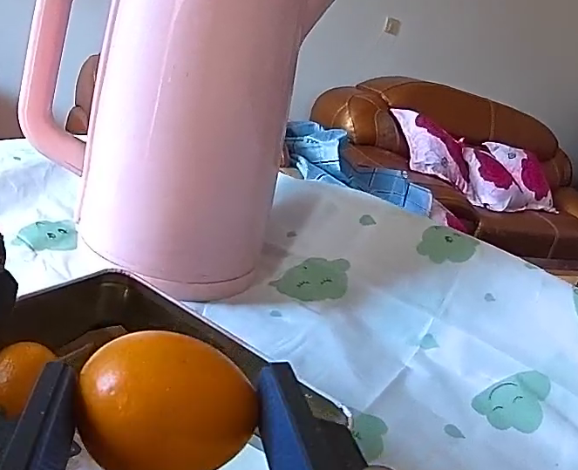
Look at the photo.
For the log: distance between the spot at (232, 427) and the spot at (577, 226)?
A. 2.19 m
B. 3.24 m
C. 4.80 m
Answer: B. 3.24 m
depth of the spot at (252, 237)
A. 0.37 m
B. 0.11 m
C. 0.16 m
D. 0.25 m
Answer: A. 0.37 m
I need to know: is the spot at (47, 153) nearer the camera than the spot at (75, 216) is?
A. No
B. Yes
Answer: B. Yes
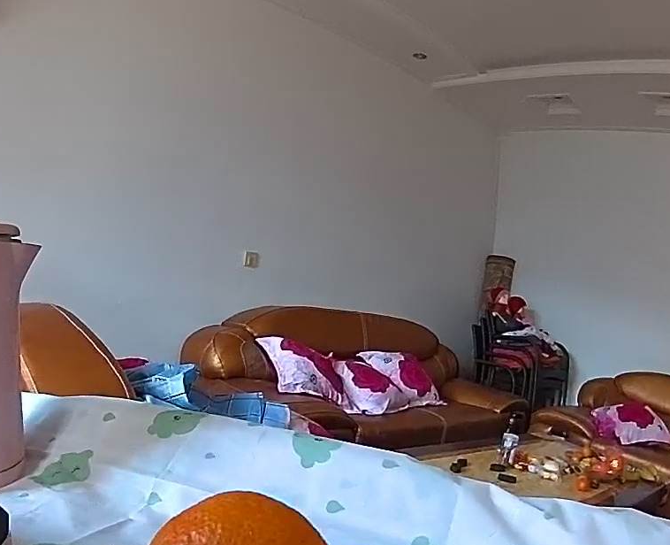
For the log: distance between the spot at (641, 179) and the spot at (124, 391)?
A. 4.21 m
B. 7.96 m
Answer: A. 4.21 m
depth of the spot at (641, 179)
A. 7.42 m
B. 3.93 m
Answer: B. 3.93 m
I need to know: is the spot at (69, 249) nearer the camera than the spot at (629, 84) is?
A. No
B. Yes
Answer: B. Yes
